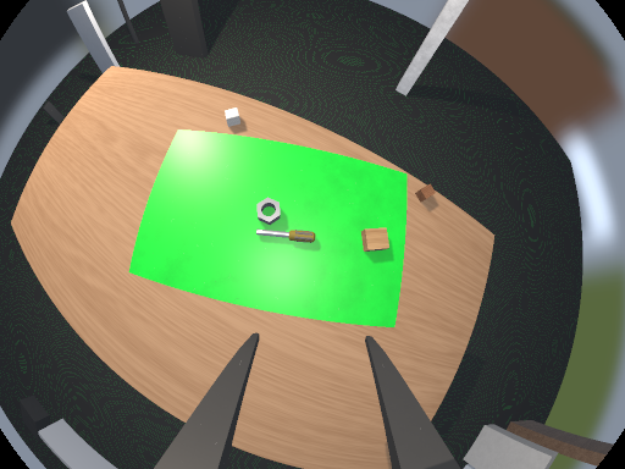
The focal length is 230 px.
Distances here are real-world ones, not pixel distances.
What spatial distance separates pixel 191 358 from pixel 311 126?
513 mm

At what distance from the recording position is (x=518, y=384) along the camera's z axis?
131.1cm

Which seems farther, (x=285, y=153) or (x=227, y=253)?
(x=285, y=153)

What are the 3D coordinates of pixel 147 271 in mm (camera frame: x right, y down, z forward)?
(-305, 69, 342)

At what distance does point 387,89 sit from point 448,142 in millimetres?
742

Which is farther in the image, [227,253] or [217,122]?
[217,122]

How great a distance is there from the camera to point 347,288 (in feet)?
1.271

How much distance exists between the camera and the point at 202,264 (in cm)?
36.2

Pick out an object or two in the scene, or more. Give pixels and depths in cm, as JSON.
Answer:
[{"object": "cube", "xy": [232, 116], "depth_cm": 40.2}, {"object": "nut", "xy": [265, 205], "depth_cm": 39.0}, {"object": "screwdriver", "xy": [292, 236], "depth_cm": 37.7}, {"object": "block", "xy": [375, 239], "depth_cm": 39.1}]

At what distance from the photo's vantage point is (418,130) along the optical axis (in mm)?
1683

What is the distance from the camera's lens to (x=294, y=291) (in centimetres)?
37.5

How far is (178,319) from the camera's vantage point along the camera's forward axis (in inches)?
13.18

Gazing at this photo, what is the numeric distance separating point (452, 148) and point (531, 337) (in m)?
2.160

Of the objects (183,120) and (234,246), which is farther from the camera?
(183,120)

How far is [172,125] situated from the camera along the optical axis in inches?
16.19

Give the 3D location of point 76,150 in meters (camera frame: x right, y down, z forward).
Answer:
(-0.659, -0.233, 0.360)

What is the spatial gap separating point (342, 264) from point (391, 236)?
11.2 centimetres

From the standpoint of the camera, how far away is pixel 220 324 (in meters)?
0.345
